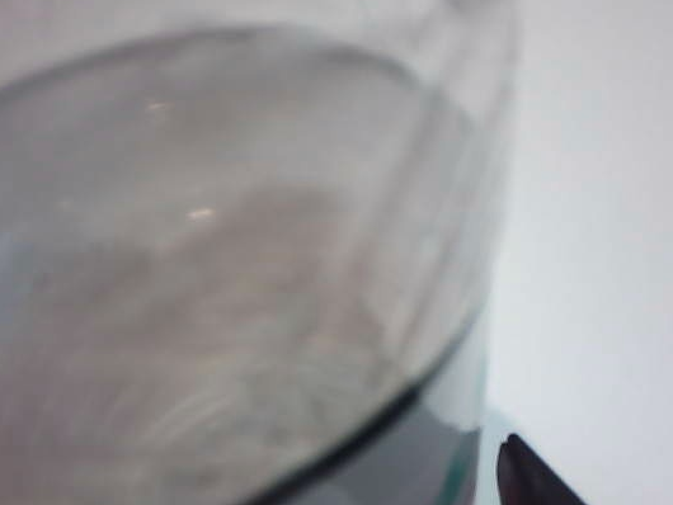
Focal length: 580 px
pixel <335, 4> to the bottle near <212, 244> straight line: 21.9 cm
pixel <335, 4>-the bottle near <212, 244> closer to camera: The bottle near <212, 244>
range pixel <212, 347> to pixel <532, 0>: 27.1 cm
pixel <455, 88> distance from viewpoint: 29.5 cm
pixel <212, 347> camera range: 20.6 cm
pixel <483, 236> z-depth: 22.0 cm
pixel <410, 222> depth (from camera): 23.1 cm
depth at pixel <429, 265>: 21.7 cm
